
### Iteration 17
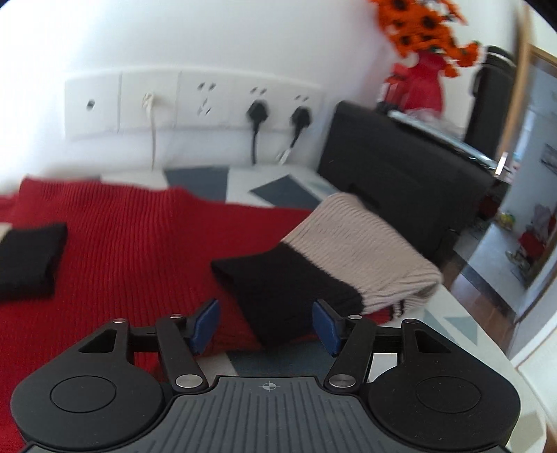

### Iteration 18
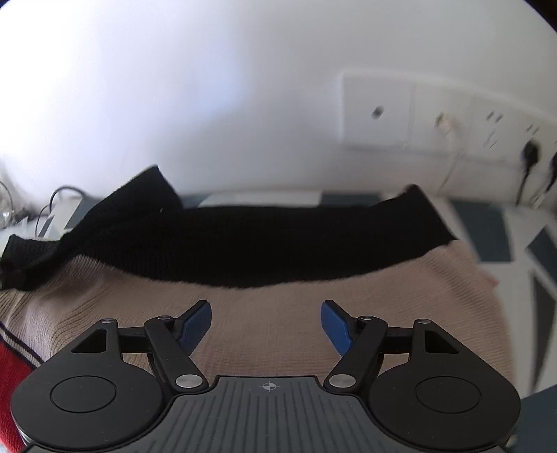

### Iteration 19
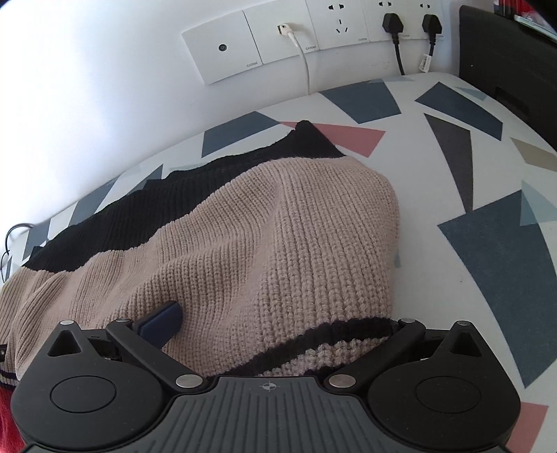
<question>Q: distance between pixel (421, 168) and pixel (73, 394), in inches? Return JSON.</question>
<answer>{"estimate_in": 9.9}</answer>
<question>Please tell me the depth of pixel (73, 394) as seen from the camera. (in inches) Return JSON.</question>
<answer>{"estimate_in": 1.5}</answer>
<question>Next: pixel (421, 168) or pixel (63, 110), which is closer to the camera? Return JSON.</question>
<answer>{"estimate": "pixel (421, 168)"}</answer>
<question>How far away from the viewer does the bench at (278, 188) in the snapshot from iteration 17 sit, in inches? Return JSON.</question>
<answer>{"estimate_in": 14.9}</answer>
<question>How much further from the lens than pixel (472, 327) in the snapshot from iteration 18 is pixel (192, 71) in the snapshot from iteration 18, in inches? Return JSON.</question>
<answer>{"estimate_in": 3.5}</answer>
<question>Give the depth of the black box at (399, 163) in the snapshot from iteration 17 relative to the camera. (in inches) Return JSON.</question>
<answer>{"estimate_in": 12.8}</answer>
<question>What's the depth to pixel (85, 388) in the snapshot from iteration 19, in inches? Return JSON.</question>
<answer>{"estimate_in": 1.7}</answer>
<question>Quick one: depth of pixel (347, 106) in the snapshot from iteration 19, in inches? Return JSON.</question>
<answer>{"estimate_in": 10.9}</answer>
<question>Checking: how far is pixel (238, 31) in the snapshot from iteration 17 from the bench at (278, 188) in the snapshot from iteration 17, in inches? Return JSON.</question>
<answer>{"estimate_in": 10.5}</answer>
